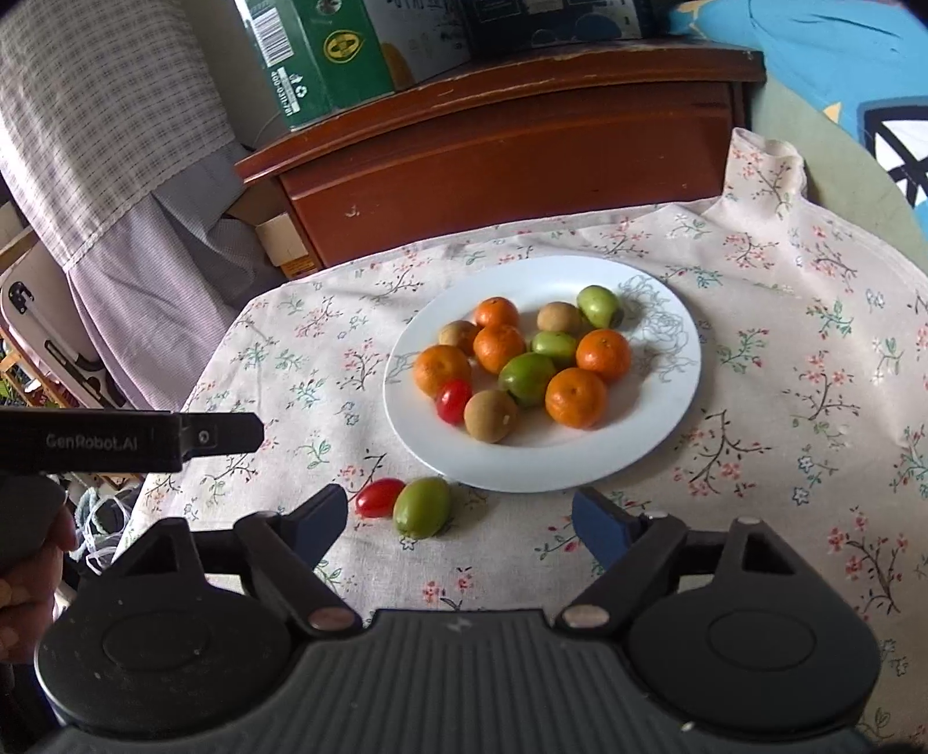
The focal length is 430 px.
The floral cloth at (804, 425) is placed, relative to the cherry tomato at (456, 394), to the right in this shot.
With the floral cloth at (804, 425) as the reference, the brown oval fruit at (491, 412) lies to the left in the picture.
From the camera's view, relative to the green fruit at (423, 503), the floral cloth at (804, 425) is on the right.
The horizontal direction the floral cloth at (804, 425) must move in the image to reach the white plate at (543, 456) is left.
